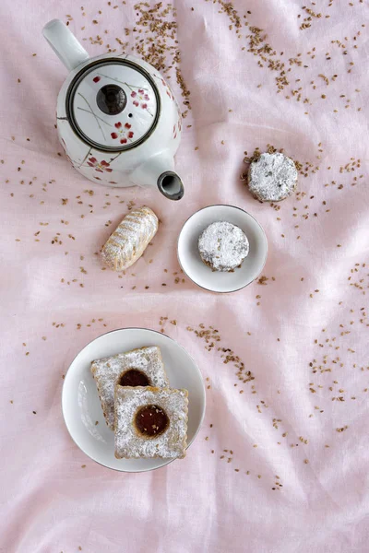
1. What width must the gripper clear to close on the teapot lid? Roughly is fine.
8 centimeters, roughly.
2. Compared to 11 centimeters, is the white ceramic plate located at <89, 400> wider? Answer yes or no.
yes
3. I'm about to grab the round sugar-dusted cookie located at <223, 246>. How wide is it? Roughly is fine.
I'd estimate 5 centimeters.
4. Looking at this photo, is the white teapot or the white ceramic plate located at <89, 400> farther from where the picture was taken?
I'd go with the white ceramic plate.
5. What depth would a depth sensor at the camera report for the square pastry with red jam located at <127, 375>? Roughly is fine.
Depth: 82 centimeters.
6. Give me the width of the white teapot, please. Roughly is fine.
About 11 centimeters across.
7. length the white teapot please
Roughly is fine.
Approximately 19 centimeters.
